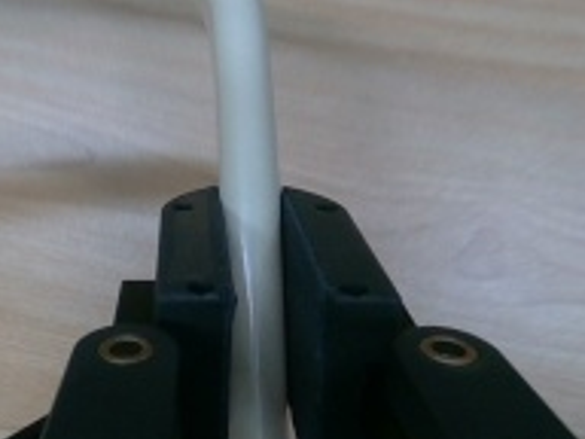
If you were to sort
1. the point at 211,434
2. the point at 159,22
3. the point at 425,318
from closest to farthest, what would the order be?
the point at 211,434 < the point at 425,318 < the point at 159,22

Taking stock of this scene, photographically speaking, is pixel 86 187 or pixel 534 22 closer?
pixel 86 187

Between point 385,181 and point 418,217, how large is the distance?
0.042 ft

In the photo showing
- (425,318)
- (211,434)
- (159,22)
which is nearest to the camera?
(211,434)

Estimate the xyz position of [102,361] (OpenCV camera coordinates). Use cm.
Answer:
(-2.0, 1.5, 6.7)

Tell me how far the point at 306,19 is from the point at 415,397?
0.15 m

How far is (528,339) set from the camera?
0.563 feet

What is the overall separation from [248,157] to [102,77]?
0.354ft

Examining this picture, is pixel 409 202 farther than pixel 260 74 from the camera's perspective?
Yes

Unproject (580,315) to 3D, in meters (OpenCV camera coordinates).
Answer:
(0.069, 0.023, 0.174)

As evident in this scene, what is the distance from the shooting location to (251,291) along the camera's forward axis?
3.59 inches

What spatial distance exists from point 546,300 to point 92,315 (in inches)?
4.45

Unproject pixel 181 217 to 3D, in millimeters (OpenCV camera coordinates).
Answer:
(-16, 0, 93)

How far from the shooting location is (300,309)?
0.09m

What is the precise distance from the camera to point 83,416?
0.194 ft

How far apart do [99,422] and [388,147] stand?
0.14 m

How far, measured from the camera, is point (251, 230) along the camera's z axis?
94 millimetres

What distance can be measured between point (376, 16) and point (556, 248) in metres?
0.08

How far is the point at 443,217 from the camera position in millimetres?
179

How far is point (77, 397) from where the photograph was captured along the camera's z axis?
61 millimetres

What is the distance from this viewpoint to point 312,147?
0.18m

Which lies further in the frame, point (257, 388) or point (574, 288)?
point (574, 288)

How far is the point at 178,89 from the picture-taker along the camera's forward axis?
7.33 inches
